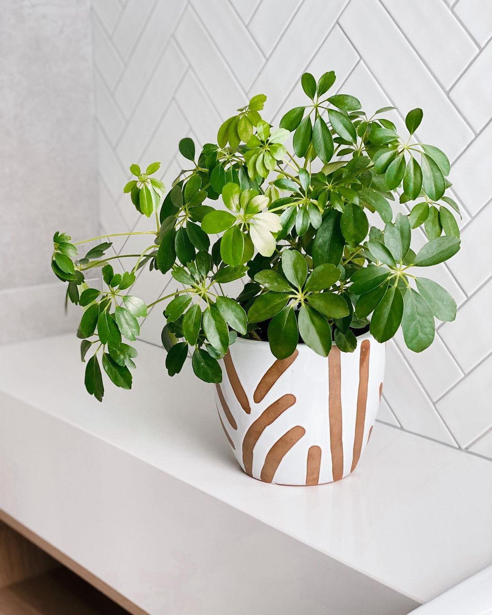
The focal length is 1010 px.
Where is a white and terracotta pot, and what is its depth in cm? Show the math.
Location: (300, 409)
Edges: (221, 423), (380, 396)
Size in pixels = √((380 − 221)² + (423 − 396)²) = 161 px
Real size ≈ 16.8 cm
Depth = focal length × real size ÷ size in pixels = 1010 × 16.8 ÷ 161 = 105.4 cm
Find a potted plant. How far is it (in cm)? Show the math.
Location: (288, 277)
Edges: (101, 397), (414, 111)
Size in pixels = √((414 − 101)² + (397 − 111)²) = 424 px
Real size ≈ 42.4 cm
Depth = focal length × real size ÷ size in pixels = 1010 × 42.4 ÷ 424 = 101.0 cm
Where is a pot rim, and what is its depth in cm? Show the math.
Location: (299, 345)
Edges: (234, 343), (374, 339)
Size in pixels = √((374 − 234)² + (343 − 339)²) = 140 px
Real size ≈ 14.4 cm
Depth = focal length × real size ÷ size in pixels = 1010 × 14.4 ÷ 140 = 103.9 cm
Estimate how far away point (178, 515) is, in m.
1.104
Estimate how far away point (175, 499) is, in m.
1.108
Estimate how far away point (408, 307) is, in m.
0.918
